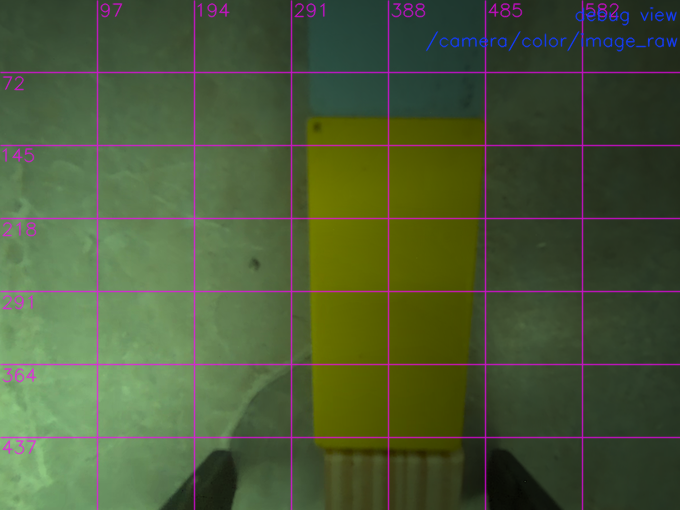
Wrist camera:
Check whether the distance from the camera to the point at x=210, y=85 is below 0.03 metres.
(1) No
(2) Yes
1
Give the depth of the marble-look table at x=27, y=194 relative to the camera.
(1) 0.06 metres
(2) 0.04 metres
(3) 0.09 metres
3
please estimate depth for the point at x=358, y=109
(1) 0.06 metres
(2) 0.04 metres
1
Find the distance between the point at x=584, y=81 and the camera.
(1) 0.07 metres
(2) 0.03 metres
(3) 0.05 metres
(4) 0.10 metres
1
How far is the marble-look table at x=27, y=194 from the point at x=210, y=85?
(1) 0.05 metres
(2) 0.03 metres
1
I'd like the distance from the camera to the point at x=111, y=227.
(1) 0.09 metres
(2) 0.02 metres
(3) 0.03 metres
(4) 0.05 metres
1
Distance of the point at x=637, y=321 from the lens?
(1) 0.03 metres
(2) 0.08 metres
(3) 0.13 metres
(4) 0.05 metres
2
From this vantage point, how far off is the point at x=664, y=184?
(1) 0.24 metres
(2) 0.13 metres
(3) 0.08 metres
3
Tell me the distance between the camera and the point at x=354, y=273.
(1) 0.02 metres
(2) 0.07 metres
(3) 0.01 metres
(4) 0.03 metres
2
